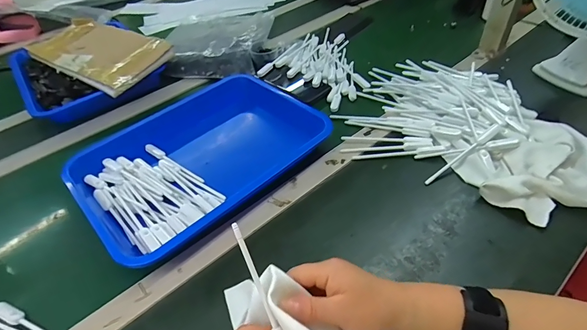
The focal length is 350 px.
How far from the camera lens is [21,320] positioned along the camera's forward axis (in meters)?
0.40

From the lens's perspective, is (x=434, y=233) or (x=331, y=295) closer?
(x=331, y=295)

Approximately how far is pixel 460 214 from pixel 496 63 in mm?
434

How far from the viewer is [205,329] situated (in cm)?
38.3

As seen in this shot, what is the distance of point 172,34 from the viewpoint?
0.91m

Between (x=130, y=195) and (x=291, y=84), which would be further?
(x=291, y=84)

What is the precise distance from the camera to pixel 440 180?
1.675 feet

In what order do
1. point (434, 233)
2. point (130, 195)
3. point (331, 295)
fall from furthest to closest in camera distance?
point (130, 195)
point (434, 233)
point (331, 295)

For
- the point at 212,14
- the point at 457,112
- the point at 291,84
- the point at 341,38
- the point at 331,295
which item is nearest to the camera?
the point at 331,295

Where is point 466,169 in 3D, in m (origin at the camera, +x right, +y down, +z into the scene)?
(0.254, 0.006, 0.513)

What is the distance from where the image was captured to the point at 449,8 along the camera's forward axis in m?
0.95

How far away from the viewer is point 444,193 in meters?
0.49

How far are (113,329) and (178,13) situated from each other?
97.1 cm

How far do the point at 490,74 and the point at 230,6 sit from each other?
784mm

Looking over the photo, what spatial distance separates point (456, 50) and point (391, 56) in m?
0.14

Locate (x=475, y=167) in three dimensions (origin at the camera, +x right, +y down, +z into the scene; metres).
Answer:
(0.265, 0.003, 0.508)

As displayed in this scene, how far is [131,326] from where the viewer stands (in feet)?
1.28

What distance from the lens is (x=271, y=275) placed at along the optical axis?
0.32 metres

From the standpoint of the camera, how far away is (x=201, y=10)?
1108 millimetres

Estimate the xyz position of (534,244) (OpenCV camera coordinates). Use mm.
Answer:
(295, 98, 428)

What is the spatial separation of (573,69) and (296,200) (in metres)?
0.56

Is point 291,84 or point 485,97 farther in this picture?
point 291,84

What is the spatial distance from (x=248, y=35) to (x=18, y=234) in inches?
23.34
